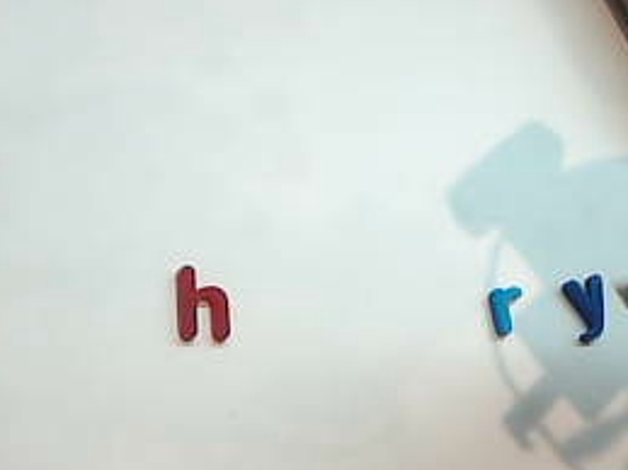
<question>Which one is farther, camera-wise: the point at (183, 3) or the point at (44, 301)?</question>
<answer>the point at (183, 3)</answer>
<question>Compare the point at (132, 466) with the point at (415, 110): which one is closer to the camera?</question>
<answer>the point at (132, 466)</answer>
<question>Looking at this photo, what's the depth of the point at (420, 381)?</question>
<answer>approx. 49.4 centimeters</answer>
